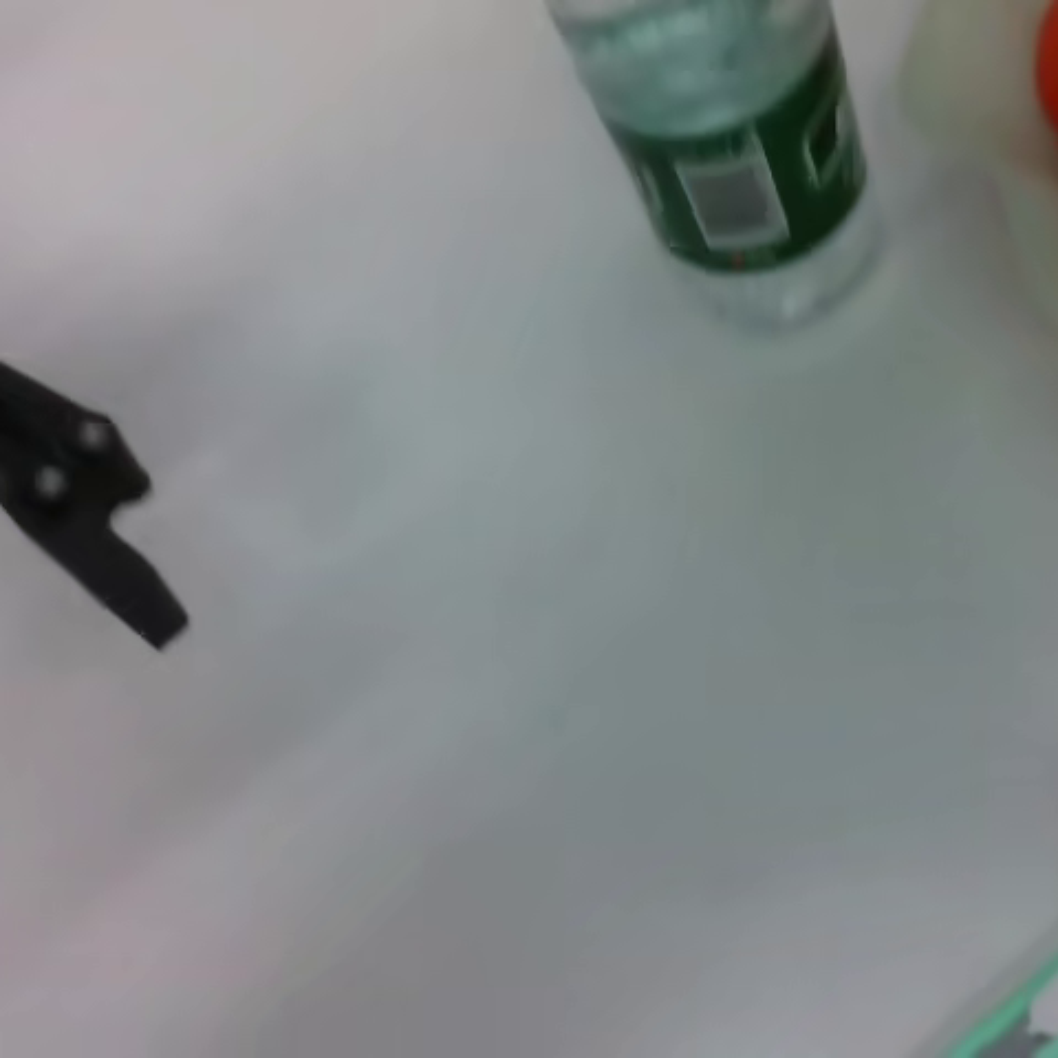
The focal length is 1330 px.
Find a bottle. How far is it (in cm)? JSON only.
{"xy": [721, 100], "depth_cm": 29.3}
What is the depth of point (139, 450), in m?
0.412
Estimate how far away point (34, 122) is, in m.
0.497
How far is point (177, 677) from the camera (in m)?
0.371
